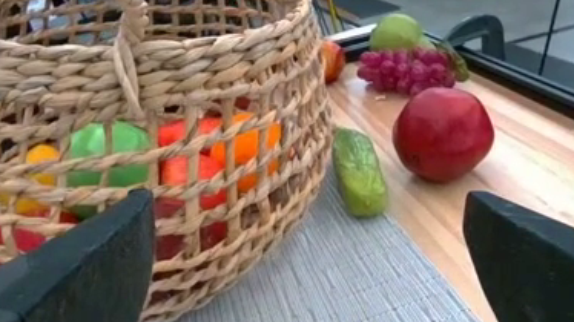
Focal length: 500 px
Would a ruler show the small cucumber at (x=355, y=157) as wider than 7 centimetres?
no
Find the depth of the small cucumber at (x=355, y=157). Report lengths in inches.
About 16.5 inches from the camera.
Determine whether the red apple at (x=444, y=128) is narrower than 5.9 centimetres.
no
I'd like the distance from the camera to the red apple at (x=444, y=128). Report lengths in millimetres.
The depth is 401 millimetres.
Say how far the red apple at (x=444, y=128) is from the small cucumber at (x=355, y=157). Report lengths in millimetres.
Looks like 76 millimetres.
